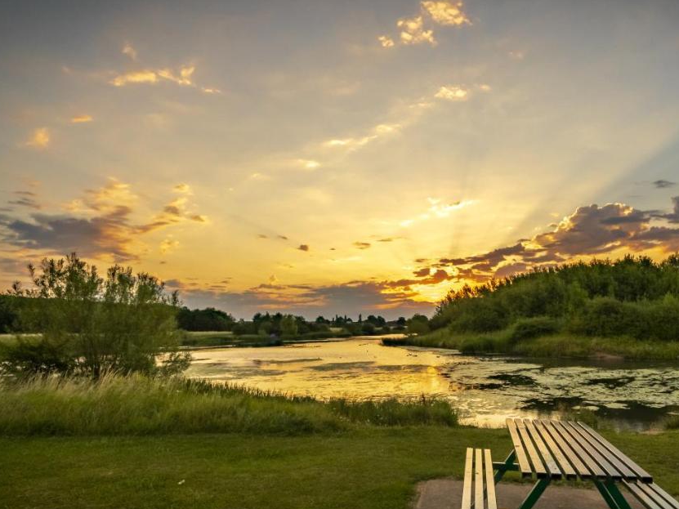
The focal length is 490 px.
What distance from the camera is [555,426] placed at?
547 cm

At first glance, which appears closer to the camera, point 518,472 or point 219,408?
point 518,472

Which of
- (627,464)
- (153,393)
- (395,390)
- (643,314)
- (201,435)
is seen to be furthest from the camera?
(643,314)

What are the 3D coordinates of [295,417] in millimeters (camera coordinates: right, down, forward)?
(-1003, 3985, 11899)

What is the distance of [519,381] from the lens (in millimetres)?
25986

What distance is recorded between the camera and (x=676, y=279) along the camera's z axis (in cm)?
6259

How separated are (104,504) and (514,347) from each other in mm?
56712

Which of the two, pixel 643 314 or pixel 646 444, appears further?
pixel 643 314

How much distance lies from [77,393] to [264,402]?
14.9ft

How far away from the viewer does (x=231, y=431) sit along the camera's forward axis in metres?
11.5

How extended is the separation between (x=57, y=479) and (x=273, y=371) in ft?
92.3

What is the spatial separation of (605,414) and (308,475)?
12.9 meters

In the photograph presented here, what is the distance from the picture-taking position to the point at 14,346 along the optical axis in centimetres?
1832

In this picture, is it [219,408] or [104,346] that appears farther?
[104,346]

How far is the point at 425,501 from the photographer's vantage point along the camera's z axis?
5.84 meters

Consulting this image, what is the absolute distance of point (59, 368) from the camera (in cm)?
1848

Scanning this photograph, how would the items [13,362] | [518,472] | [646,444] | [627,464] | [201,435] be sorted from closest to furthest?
[627,464] < [518,472] < [646,444] < [201,435] < [13,362]

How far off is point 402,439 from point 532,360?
117 ft

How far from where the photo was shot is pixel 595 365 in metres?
35.0

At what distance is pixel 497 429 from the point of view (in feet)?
39.4

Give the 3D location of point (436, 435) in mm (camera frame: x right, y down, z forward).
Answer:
(2222, 4110, 10664)

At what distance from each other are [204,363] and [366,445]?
3793 centimetres

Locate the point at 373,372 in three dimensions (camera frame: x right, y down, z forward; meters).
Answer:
(2.51, 8.24, 33.36)
